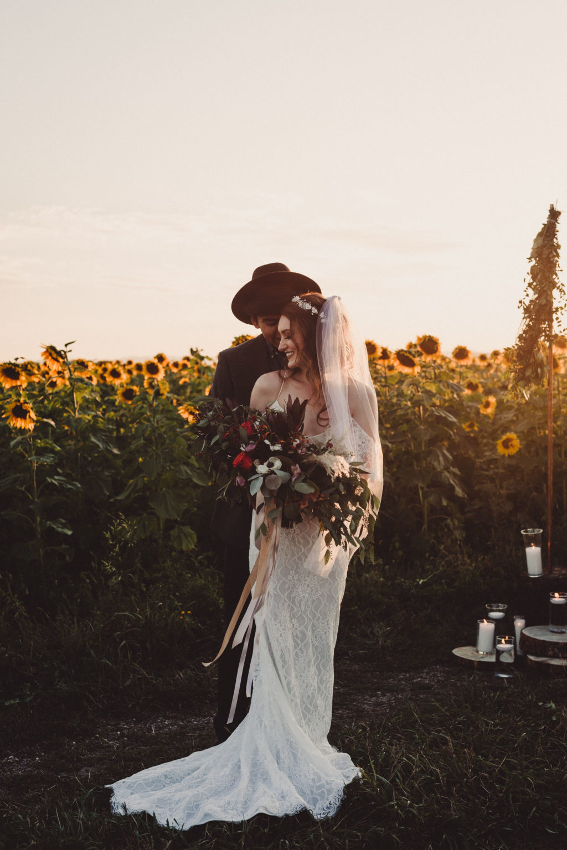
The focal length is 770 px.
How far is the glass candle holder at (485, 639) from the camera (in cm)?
487.5
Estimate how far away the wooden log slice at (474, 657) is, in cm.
482.8
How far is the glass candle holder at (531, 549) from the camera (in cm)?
524.2
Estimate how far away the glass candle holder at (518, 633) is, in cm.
503.1
